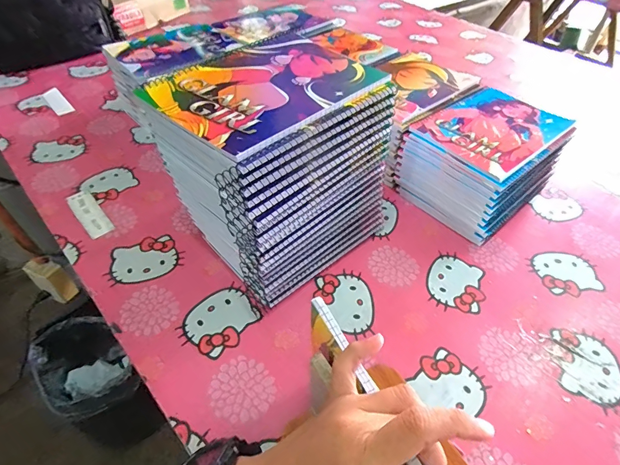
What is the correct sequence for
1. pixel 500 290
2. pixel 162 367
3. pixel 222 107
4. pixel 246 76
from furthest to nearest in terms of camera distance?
pixel 500 290 → pixel 162 367 → pixel 246 76 → pixel 222 107

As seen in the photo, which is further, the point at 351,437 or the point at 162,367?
the point at 162,367

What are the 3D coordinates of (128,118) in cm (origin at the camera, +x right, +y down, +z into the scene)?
(-34.4, -22.0, 76.1)

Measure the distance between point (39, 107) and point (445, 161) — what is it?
2.496ft

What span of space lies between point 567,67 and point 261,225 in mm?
1057

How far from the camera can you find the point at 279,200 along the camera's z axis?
338 millimetres

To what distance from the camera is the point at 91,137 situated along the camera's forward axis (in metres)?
0.696

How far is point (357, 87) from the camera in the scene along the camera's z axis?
361mm

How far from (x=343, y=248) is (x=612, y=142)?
25.30 inches

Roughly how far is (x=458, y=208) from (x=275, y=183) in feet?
0.943

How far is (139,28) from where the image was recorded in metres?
1.039

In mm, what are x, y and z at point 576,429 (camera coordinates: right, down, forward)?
(264, 194, 349)

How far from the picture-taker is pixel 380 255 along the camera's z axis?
50.4 centimetres

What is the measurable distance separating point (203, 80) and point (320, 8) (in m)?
1.010

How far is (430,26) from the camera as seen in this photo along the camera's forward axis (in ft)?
3.678

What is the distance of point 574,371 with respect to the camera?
15.19 inches

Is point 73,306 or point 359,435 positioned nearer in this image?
point 359,435

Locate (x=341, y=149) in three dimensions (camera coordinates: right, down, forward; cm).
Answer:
(3.2, -8.1, 36.6)

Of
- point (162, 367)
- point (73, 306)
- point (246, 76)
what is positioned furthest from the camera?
point (73, 306)

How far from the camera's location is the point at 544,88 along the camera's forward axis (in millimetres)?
850

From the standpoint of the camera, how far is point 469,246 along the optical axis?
0.509m

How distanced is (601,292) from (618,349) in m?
0.081

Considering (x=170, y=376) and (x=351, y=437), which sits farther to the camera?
(x=170, y=376)
